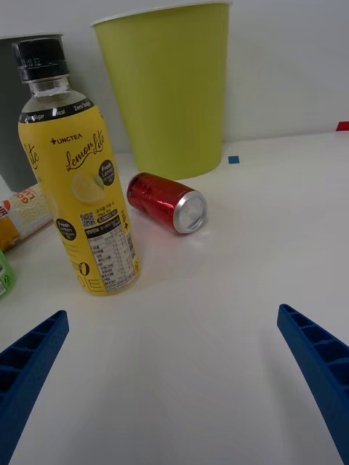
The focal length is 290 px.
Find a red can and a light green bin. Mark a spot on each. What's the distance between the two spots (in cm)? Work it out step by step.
Red can: at (166, 202), depth: about 32.7 cm
Light green bin: at (171, 87), depth: about 39.0 cm
Gap across the image: about 16.5 cm
Depth gap = 39.0 - 32.7 = 6.3 cm
Total distance = sqrt(gap across the image^2 + depth gap^2) = sqrt(16.5^2 + 6.3^2) = 17.7 cm
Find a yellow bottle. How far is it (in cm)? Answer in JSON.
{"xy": [77, 171], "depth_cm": 20.2}
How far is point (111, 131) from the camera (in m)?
0.613
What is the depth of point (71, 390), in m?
0.202
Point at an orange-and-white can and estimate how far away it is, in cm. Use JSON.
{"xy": [21, 213], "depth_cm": 35.6}
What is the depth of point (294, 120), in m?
0.577
